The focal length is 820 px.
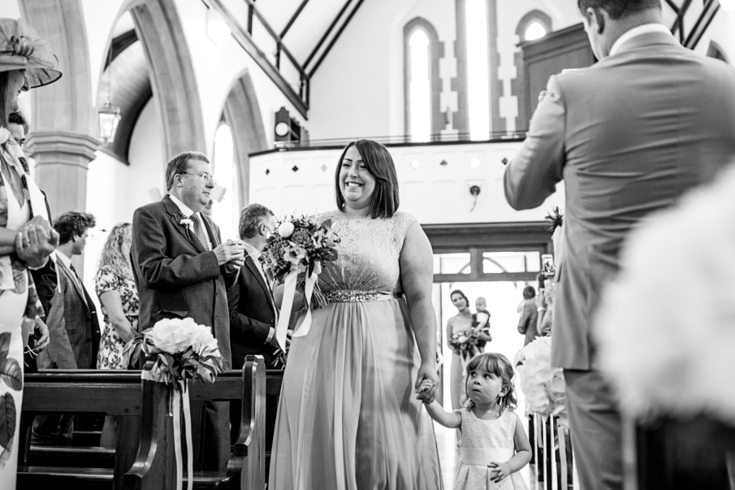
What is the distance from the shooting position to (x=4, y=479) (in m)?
2.33

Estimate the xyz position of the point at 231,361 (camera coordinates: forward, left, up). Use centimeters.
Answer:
(418, 69, -59)

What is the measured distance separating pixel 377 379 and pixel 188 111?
9.92 meters

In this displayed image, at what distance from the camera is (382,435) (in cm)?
306

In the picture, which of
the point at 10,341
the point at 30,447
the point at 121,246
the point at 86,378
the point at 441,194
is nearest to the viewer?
the point at 10,341

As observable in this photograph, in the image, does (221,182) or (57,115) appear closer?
(57,115)

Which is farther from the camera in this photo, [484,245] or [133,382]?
[484,245]

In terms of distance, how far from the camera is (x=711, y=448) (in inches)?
30.8

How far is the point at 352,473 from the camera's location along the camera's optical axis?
3002mm

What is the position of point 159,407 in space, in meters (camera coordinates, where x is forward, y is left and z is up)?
(2.82, 0.71, -0.55)

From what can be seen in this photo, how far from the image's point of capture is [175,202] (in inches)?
161

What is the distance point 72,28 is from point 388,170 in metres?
7.08

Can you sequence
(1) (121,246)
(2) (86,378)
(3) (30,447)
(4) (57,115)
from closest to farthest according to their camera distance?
1. (2) (86,378)
2. (3) (30,447)
3. (1) (121,246)
4. (4) (57,115)

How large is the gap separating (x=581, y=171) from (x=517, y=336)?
1804cm

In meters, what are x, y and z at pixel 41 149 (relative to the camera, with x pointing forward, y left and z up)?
(8.99, 3.57, 1.05)

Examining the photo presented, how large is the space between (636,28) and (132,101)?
1644 centimetres

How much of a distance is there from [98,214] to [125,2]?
6536 mm

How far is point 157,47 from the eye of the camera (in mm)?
11808

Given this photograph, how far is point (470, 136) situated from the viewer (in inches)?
702

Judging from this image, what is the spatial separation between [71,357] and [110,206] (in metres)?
12.7

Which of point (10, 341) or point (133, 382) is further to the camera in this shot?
point (133, 382)

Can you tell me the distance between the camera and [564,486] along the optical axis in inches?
110

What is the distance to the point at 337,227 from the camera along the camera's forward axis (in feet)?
10.9
